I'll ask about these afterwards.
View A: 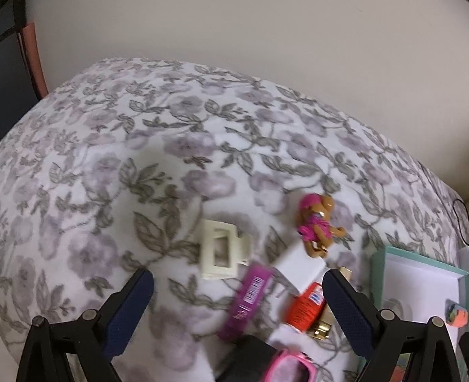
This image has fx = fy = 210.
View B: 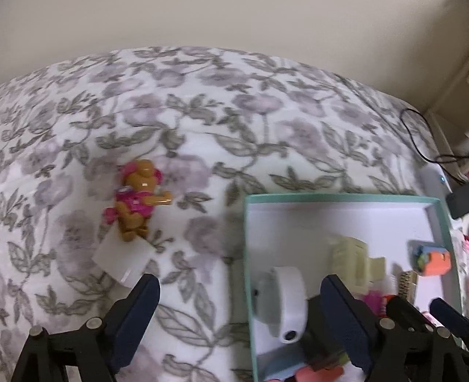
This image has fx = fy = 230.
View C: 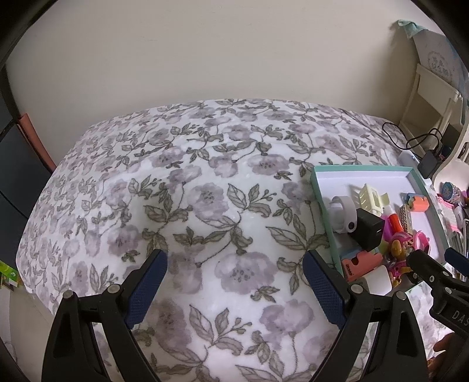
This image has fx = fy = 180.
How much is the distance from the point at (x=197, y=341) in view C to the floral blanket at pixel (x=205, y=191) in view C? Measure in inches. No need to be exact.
9 inches
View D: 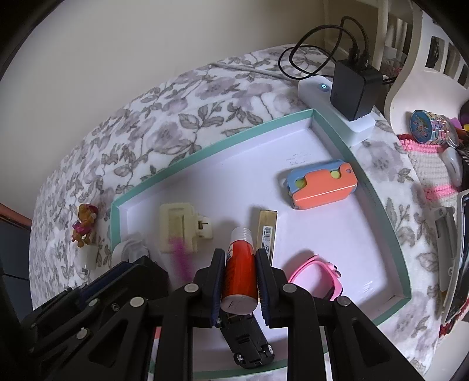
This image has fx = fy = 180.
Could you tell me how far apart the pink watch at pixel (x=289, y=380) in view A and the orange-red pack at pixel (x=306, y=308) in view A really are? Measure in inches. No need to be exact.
3 inches
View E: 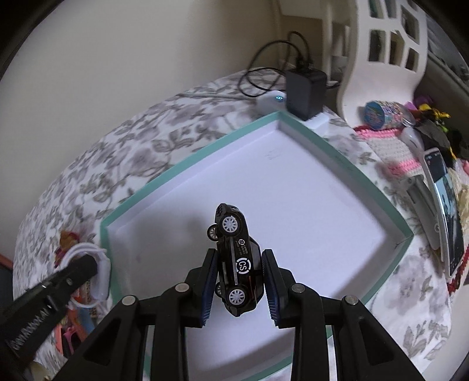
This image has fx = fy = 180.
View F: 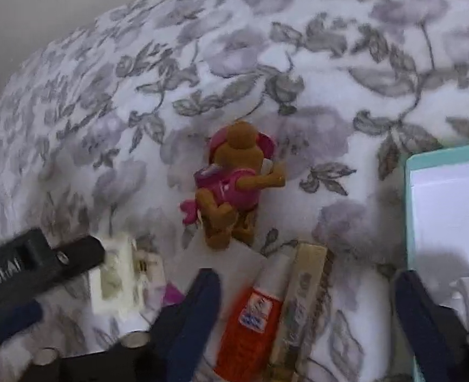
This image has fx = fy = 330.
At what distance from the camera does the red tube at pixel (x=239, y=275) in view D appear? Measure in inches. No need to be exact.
4 inches
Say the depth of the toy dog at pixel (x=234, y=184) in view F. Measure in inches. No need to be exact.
7 inches
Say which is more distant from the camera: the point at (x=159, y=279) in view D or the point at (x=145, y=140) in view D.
the point at (x=145, y=140) in view D
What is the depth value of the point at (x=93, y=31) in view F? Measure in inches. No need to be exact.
20 inches
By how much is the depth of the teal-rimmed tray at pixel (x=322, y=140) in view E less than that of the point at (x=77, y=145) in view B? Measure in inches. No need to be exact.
2 inches
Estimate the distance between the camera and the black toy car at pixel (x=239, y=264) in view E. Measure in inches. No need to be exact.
4 inches
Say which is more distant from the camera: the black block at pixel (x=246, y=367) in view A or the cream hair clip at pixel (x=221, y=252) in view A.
the cream hair clip
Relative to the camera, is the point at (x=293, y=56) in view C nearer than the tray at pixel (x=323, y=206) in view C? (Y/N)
N
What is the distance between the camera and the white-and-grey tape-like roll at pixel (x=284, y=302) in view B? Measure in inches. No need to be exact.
5 inches
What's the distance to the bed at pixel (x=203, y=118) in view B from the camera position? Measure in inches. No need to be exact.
11 inches
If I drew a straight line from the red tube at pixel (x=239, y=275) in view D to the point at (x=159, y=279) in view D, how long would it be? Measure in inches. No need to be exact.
4 inches
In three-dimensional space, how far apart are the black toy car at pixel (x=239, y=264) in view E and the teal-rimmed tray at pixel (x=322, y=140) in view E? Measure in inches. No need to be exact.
7 inches
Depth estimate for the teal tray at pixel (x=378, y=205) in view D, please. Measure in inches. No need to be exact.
5 inches
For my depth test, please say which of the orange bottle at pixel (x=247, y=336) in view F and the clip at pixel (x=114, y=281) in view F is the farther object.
the clip
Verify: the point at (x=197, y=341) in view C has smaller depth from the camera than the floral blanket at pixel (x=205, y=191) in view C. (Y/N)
Y
